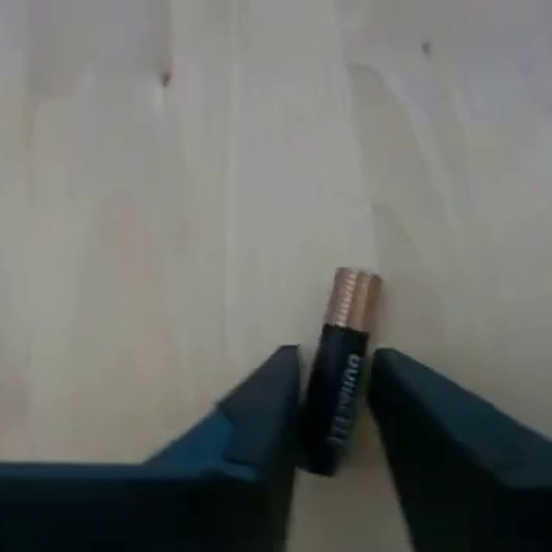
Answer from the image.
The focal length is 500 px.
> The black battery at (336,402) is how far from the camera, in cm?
~8.9cm
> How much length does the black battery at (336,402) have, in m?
~0.037m
